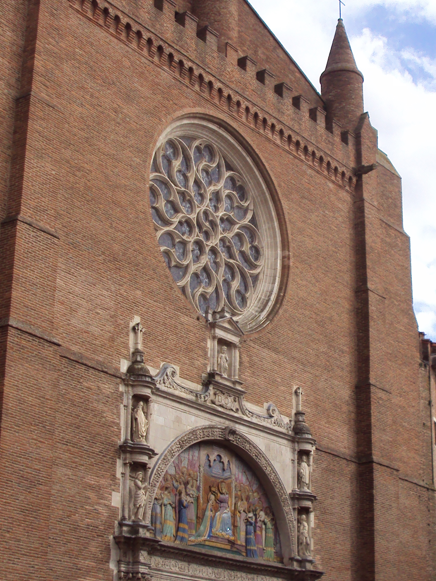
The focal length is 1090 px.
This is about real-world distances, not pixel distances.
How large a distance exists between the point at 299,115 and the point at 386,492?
983cm

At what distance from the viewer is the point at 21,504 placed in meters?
17.3

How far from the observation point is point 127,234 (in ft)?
70.9

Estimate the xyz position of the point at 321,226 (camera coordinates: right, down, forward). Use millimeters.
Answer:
(2657, -1636, 27751)

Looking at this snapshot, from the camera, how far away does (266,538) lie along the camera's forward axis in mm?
22972

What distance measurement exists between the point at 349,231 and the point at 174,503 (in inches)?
422

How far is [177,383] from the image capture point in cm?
2167

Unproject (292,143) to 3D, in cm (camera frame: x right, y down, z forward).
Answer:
(188, -372, 2753)

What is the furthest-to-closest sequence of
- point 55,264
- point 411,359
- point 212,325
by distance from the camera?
point 411,359 > point 212,325 > point 55,264

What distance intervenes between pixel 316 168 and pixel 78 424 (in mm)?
11703

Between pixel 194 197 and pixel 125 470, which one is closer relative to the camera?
pixel 125 470

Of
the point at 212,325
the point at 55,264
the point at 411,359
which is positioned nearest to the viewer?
the point at 55,264

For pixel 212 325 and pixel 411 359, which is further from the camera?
pixel 411 359

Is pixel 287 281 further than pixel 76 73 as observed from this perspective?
Yes

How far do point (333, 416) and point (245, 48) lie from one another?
983 cm

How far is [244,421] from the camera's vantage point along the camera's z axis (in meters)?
22.9

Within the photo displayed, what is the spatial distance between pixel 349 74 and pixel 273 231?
6.89m

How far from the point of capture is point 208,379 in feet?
73.4

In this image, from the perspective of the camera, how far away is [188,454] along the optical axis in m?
21.4

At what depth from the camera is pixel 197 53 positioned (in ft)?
81.9

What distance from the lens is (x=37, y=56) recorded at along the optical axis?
2046cm

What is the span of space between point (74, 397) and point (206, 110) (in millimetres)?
8645

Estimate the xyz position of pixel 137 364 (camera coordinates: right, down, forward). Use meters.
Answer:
(-1.53, 1.40, 20.63)
